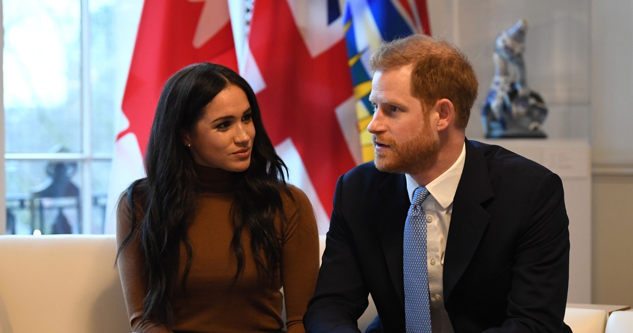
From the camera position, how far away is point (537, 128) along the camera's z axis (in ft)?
18.8

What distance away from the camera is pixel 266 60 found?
510 cm

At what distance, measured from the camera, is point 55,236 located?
12.9ft

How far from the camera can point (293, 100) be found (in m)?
5.21

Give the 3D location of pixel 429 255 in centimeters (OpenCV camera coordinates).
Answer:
(27, 21, 307)

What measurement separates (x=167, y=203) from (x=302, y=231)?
1.26 ft

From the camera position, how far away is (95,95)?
5.60m

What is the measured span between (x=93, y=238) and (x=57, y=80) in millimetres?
1786

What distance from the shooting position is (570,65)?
251 inches

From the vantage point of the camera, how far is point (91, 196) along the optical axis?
220 inches

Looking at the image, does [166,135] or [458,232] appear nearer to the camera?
[458,232]

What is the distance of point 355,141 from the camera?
5355 mm

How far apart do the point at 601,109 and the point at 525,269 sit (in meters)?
3.38

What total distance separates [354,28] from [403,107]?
2.56m

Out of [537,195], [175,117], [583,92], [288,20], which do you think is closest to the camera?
[537,195]

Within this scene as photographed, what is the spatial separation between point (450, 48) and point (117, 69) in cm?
238

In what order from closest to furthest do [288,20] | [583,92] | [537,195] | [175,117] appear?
[537,195], [175,117], [288,20], [583,92]

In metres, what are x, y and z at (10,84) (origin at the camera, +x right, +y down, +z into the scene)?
(-1.28, -0.34, 5.43)

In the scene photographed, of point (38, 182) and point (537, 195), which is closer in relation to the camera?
point (537, 195)

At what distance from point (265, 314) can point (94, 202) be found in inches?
87.1

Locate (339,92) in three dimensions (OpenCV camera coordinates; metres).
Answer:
(0.10, -0.30, 5.31)

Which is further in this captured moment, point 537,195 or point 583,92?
point 583,92

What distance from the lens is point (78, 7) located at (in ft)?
18.3
